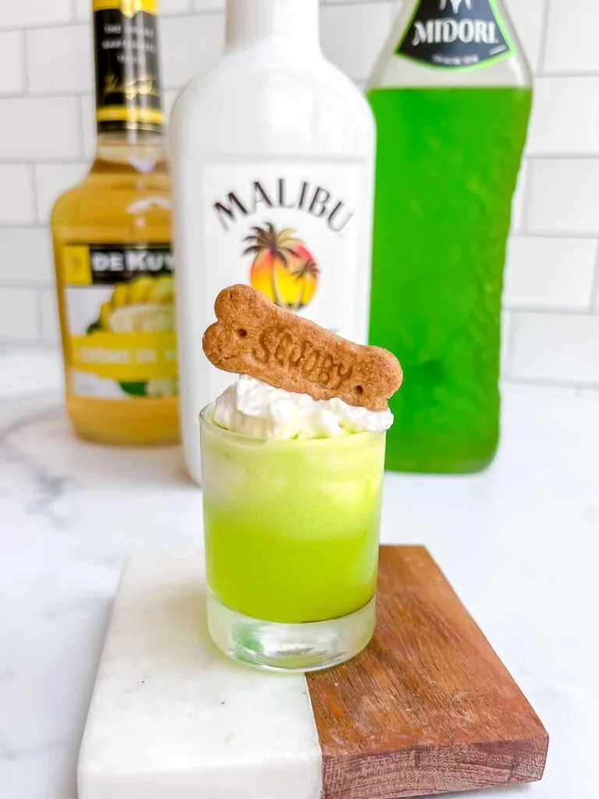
<question>Before the grasp: does the white label at (289, 237) fit within a 10 centimeters grip aperture? Answer yes or no.</question>
<answer>Yes.</answer>
<question>Before the grasp: does the bone-shaped dog biscuit cookie fit within a 3.3 centimeters grip aperture? Answer yes or no.</question>
<answer>Yes.</answer>
<question>Before the grasp: does the shot glass fit within a 2 centimeters grip aperture? Answer yes or no.</question>
<answer>No.</answer>
